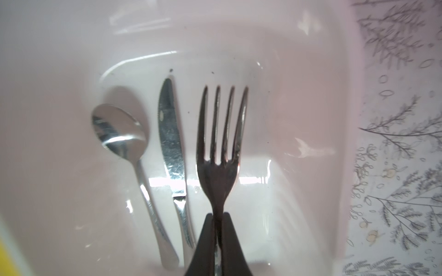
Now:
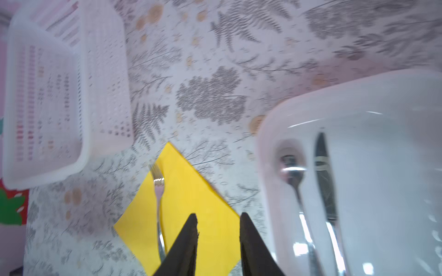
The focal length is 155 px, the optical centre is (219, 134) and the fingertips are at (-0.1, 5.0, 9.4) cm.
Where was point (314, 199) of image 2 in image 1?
[160, 175]
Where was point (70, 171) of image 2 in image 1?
out of view
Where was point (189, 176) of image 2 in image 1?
out of view
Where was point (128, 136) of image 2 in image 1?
out of view
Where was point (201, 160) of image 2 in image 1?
out of view
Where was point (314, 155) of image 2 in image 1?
[157, 111]
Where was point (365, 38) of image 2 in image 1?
out of view
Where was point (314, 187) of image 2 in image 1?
[160, 158]
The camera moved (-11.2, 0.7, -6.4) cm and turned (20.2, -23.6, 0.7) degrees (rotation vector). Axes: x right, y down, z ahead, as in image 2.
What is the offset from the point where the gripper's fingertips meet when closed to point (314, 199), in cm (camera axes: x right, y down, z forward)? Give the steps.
Same point in image 1: (160, 175)
Lens distortion: small
With the camera's turn undone = (160, 175) rotated by (-20.2, 23.6, -0.7) degrees = (224, 238)
Parallax in x = 224 - 314 = -90 px
Pixels from centre = 224 - 219 = 5 px
Depth = (focal length * move right - pixels from centre * move ahead) / parallax = (155 * (-11.2) - 5 * (-6.4)) / (-90) = (-1736 - (-32)) / (-90) = -1704 / (-90) = 18.9 cm
Right of the camera ~ 11.6 cm
Down from the camera ~ 7.4 cm
From the fingertips = (right, down, depth) - fingertips = (11.6, 7.4, 18.9) - (-0.1, 5.0, 9.4) = (11.7, 2.4, 9.5) cm
Between the fingers? no
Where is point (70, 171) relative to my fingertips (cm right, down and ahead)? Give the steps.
Same point in image 1: out of view, so can't triangulate
Estimated depth ~ 21.1 cm
Right of the camera ~ -20.2 cm
Down from the camera ~ 4.7 cm
From the fingertips = (right, down, depth) - fingertips = (-20.2, 4.7, 21.1) - (-0.1, 5.0, 9.4) = (-20.1, -0.3, 11.7) cm
Between the fingers? no
